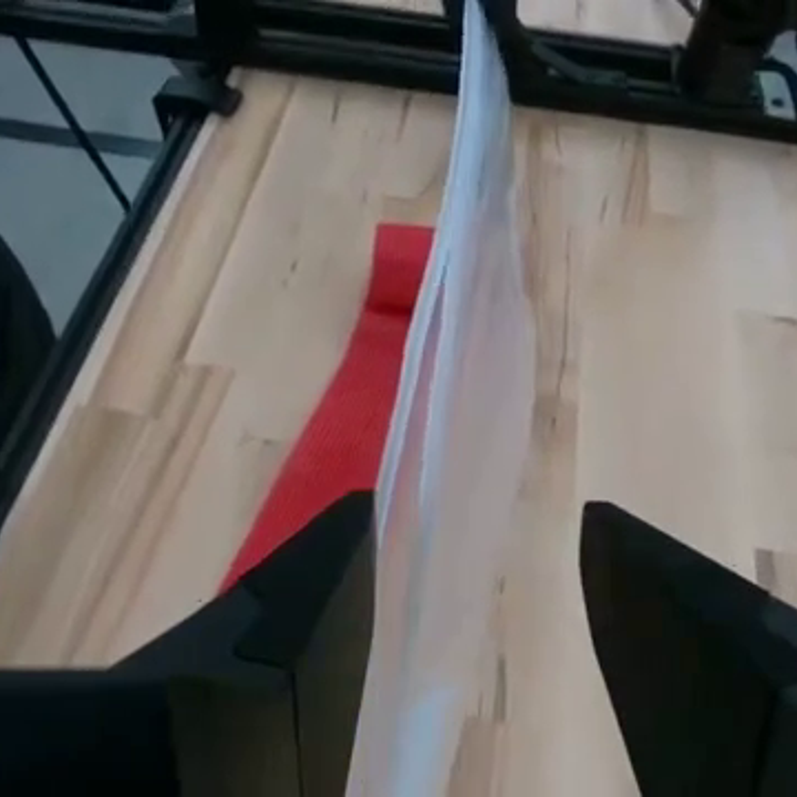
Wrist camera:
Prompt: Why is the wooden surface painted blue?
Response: It isn't blue; the wood is a light, natural tan colour.

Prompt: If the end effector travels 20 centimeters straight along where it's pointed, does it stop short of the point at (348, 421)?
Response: yes

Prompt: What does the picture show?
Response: A translucent, whitish pouch-like item stands upright between two dark gripper fingers above a light wooden surface, with a partly rolled red strip lying behind it.

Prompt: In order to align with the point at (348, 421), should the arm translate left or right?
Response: left

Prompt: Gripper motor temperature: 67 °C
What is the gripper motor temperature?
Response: 67 °C

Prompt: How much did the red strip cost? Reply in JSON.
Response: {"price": null, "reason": "The price can't be told from the photo."}

